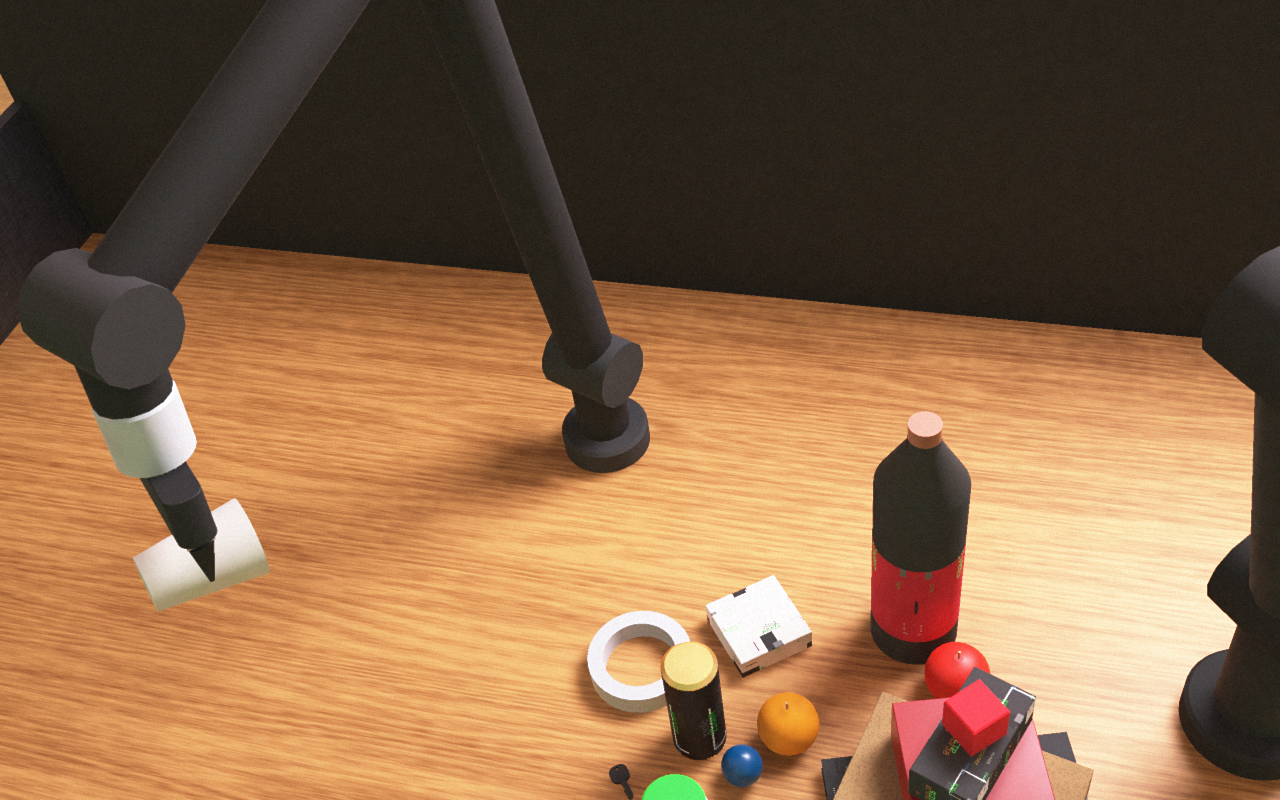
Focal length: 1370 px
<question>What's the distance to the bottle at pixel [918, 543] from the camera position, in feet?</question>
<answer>4.1 ft.</answer>
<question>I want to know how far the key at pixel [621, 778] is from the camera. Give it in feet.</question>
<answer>4.4 ft.</answer>
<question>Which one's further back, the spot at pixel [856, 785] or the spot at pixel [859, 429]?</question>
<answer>The spot at pixel [859, 429].</answer>
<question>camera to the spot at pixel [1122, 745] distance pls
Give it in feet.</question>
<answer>4.3 ft.</answer>
